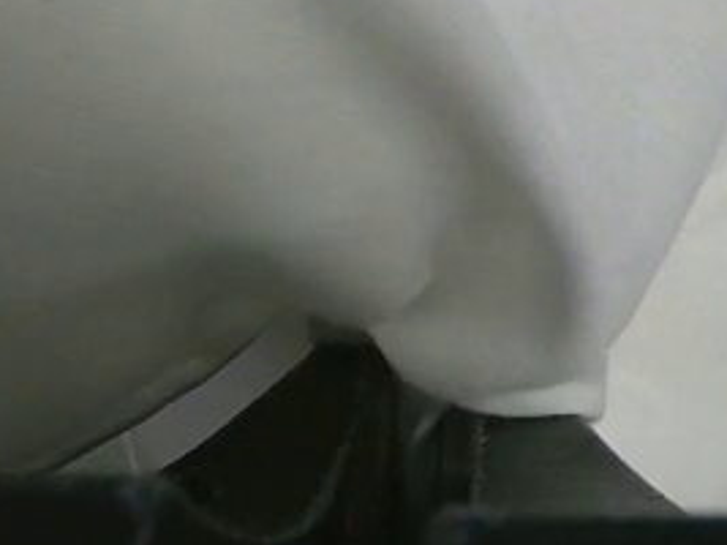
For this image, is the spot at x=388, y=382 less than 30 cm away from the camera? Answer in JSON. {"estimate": true}
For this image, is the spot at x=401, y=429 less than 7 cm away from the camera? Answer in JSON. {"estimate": false}
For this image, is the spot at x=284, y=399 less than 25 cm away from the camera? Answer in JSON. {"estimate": true}
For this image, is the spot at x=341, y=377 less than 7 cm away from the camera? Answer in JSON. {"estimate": false}
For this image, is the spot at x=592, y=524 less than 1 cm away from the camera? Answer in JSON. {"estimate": false}
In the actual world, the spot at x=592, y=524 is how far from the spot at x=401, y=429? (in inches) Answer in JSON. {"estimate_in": 2.4}
